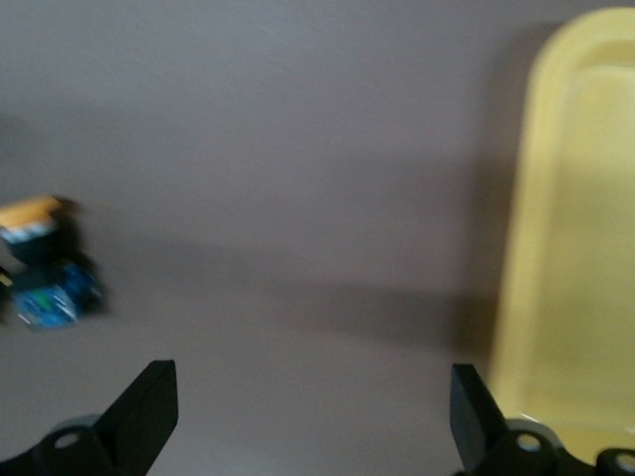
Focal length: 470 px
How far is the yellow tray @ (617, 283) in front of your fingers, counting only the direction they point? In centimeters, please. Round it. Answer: ~10 cm
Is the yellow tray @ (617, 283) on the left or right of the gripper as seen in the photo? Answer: right
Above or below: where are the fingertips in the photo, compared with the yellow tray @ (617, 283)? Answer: below
